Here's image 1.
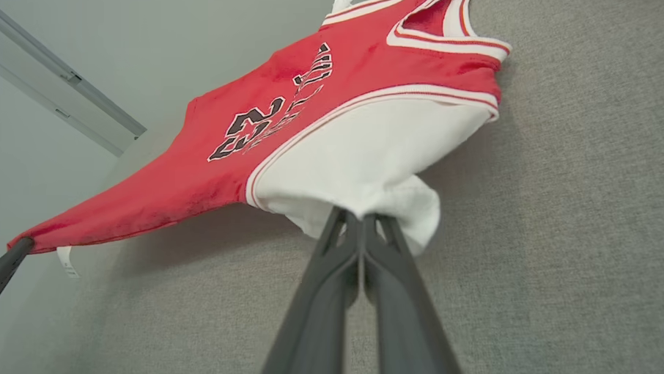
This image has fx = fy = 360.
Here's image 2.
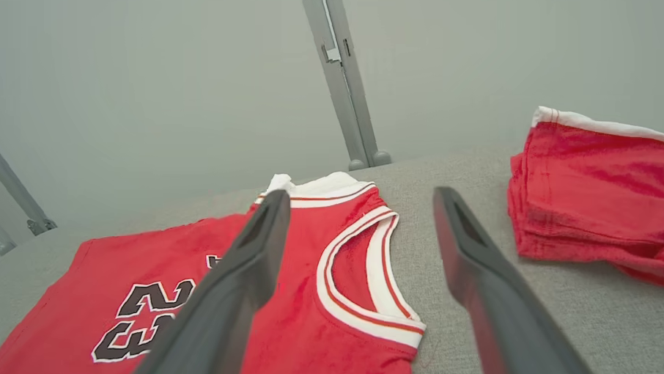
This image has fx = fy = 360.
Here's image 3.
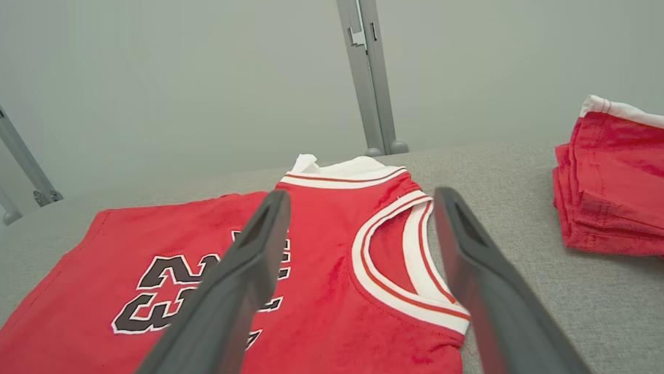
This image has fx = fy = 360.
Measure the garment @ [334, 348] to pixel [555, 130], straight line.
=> 70.5 cm
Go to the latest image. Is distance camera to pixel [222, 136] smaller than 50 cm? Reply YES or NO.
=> NO
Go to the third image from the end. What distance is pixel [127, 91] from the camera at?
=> 105.4 cm
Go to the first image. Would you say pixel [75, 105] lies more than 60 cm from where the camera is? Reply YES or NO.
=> YES
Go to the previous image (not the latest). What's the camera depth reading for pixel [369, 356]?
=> 24.0 cm
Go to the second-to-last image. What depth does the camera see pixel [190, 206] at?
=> 55.3 cm
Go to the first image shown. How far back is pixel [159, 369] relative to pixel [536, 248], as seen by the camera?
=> 12.4 cm
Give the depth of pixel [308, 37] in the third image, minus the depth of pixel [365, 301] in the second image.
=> 41.5 cm
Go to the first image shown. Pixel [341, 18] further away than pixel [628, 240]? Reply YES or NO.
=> YES
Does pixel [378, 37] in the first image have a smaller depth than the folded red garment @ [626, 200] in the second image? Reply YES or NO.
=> NO
